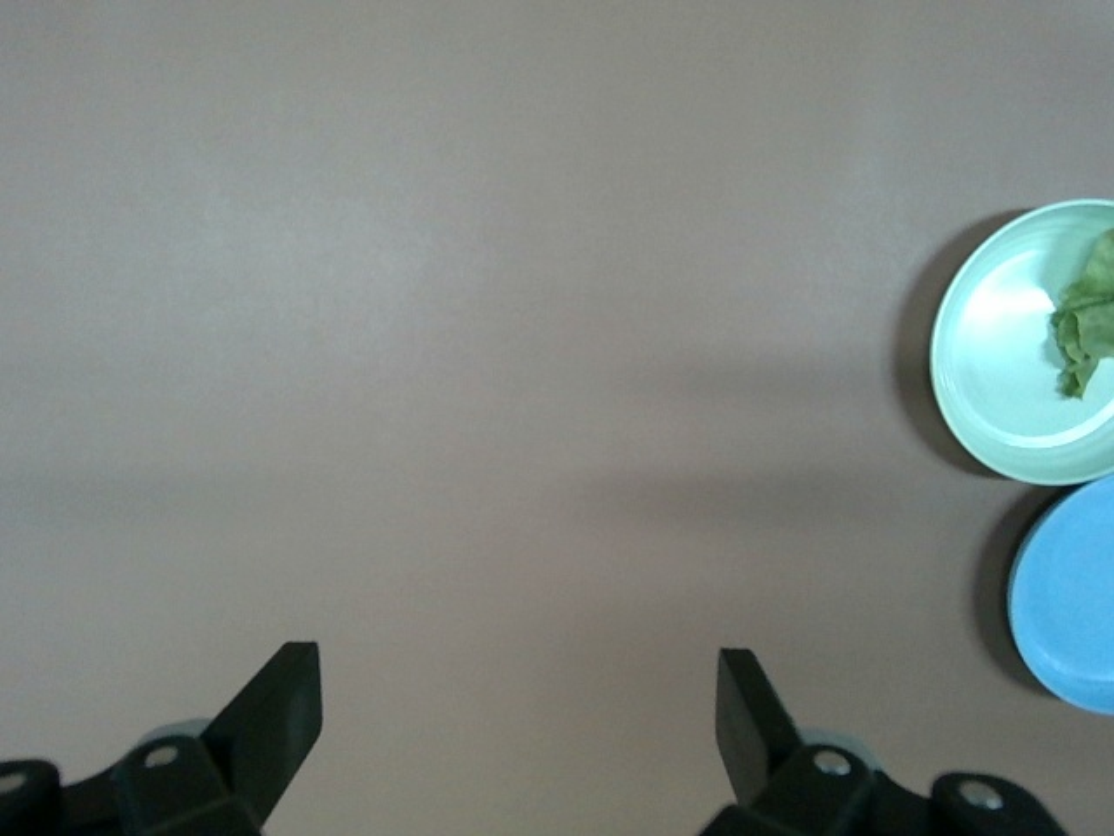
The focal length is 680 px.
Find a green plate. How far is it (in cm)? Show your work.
Location: (996, 364)
Opposite edges: (1021, 216), (1021, 479)
Size in the image = 479 − 216 = 263 px
Real size ≈ 18.4 cm
Depth = focal length × real size / size in the image = 680 × 18.4 / 263 = 47.6 cm
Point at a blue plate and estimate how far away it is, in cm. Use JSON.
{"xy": [1062, 582], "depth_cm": 51.3}
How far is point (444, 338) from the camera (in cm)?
48.2
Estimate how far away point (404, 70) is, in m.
0.454
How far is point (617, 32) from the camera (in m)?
0.453
